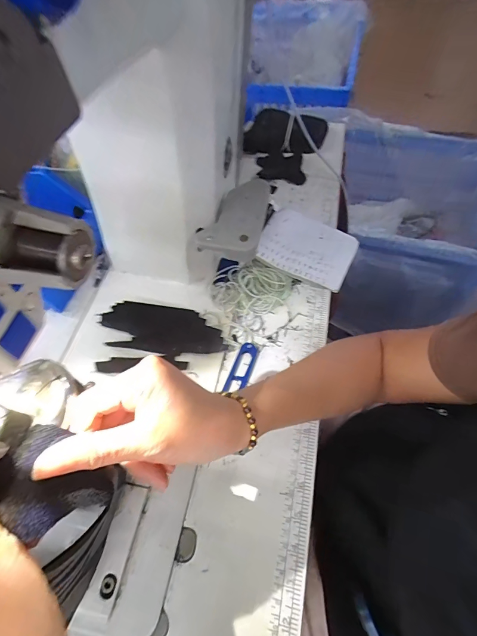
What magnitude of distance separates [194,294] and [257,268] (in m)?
0.092

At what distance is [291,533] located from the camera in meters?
0.315

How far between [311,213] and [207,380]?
290 millimetres

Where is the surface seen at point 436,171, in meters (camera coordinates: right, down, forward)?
(0.493, -0.364, 0.857)

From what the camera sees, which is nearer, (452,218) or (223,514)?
(223,514)

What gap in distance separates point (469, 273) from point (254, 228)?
50.6 centimetres

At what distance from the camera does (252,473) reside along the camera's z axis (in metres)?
0.342

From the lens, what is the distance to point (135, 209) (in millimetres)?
371

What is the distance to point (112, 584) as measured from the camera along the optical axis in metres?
0.290

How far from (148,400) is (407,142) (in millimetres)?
962

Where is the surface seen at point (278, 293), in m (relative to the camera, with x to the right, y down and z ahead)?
(0.051, -0.031, 0.444)

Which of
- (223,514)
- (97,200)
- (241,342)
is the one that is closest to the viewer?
(223,514)

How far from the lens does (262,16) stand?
1.503m

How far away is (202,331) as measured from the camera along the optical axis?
1.367 ft

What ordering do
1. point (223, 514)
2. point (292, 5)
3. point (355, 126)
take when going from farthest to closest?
1. point (292, 5)
2. point (355, 126)
3. point (223, 514)

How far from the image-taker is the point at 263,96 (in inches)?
47.87

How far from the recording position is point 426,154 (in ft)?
2.842

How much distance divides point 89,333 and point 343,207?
0.472 m

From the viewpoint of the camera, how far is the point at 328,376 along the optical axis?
1.029 feet

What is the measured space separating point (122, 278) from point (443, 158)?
82.7 centimetres

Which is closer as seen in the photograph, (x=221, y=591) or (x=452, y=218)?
(x=221, y=591)

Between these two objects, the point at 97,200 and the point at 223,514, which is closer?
the point at 223,514

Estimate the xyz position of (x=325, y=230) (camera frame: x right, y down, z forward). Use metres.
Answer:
(0.123, -0.124, 0.490)
